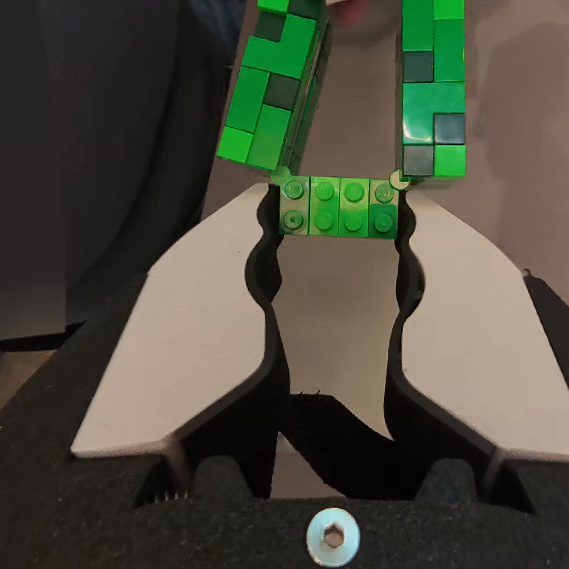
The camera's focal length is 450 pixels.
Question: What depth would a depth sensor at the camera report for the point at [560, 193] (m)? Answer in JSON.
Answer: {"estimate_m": 0.20}

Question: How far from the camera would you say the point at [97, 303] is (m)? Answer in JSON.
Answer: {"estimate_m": 0.40}

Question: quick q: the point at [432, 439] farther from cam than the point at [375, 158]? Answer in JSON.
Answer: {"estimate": false}

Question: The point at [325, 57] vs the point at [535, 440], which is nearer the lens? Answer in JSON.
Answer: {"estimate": "point at [535, 440]"}

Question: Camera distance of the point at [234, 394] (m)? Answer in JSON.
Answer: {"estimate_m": 0.07}

